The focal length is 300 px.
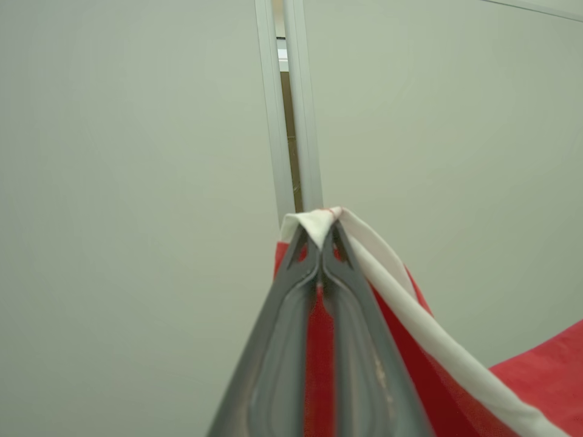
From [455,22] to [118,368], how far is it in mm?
916

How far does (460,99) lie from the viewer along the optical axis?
24.26 inches

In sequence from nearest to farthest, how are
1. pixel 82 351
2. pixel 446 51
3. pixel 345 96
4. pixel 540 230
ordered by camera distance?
pixel 82 351 → pixel 345 96 → pixel 446 51 → pixel 540 230

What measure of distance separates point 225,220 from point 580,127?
92.4 centimetres

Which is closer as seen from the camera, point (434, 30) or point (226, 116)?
point (226, 116)

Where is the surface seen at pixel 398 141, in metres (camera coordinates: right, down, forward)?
(0.216, -0.155, 0.581)

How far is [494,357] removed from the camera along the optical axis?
641 mm

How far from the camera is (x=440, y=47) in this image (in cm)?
60.4

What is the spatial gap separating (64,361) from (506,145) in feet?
3.044

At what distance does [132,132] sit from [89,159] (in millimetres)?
71

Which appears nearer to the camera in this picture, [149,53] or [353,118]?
[149,53]

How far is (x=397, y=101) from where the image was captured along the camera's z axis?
580 mm

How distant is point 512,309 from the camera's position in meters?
0.656

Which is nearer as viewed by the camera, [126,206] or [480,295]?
[126,206]

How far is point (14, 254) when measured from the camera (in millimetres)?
422

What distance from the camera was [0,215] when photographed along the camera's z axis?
418 millimetres

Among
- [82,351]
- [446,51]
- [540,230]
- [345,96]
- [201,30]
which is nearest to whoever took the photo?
[82,351]

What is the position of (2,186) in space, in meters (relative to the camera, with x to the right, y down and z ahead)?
(-0.402, -0.045, 0.419)

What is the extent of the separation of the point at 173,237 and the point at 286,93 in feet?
1.031

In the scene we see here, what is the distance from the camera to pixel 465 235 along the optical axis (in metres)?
0.621

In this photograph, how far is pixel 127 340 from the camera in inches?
18.04

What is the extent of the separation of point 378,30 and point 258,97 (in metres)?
0.291

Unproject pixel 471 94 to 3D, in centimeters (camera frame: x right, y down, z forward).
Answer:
(40.0, -27.7, 62.4)
